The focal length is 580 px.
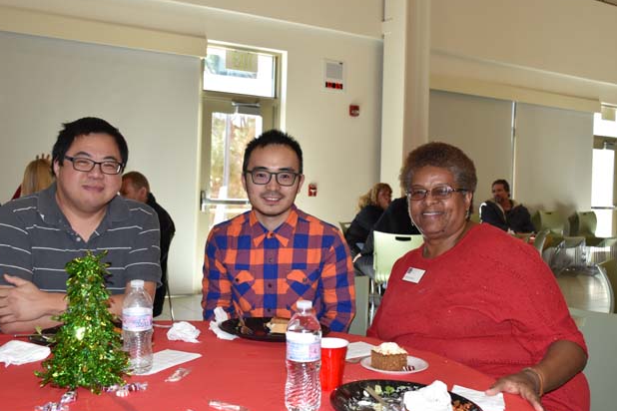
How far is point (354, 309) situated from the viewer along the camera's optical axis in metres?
2.36

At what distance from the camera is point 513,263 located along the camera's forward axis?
1807 mm

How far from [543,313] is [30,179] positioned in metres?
3.52

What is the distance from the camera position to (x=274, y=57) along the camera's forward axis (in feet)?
25.3

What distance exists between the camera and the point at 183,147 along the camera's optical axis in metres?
6.98

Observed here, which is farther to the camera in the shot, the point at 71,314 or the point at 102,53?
the point at 102,53

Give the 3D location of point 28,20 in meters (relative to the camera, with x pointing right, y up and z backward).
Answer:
(-2.82, 1.86, -5.86)

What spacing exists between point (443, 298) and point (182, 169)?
5.51 m

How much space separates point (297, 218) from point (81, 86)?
4.82 meters

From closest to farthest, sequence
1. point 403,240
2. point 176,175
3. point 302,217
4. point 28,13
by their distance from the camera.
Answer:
point 302,217
point 403,240
point 28,13
point 176,175

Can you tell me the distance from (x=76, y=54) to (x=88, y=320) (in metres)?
5.67

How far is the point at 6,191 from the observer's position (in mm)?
5986

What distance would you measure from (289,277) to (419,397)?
3.78 feet

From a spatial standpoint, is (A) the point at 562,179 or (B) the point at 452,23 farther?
(A) the point at 562,179

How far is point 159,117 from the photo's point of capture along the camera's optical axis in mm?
6838

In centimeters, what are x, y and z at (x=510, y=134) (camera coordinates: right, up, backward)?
(354, 125, -1026)

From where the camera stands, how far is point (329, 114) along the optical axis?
7934 millimetres

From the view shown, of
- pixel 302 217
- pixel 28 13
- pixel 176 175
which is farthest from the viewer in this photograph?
pixel 176 175

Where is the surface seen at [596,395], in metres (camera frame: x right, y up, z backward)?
(1.04, -0.69, -2.13)

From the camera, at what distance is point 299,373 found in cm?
133

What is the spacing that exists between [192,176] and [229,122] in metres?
0.91

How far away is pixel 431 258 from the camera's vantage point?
81.4 inches
